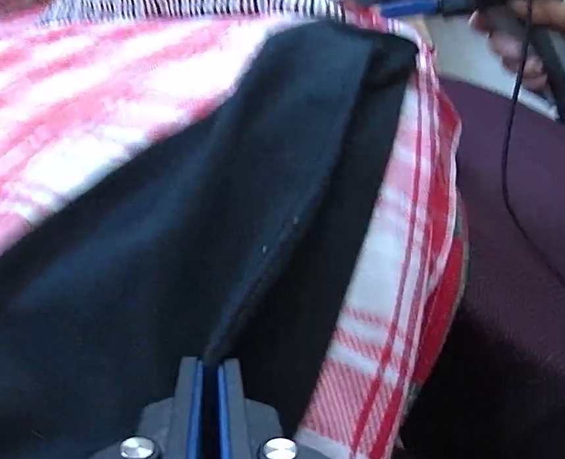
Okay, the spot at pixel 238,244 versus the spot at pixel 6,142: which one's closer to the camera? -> spot at pixel 238,244
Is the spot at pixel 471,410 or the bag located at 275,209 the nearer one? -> Not visible
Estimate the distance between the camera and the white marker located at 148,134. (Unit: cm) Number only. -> White marker not visible
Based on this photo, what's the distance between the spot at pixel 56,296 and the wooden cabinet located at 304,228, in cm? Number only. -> Not found
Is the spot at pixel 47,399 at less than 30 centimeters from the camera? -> Yes
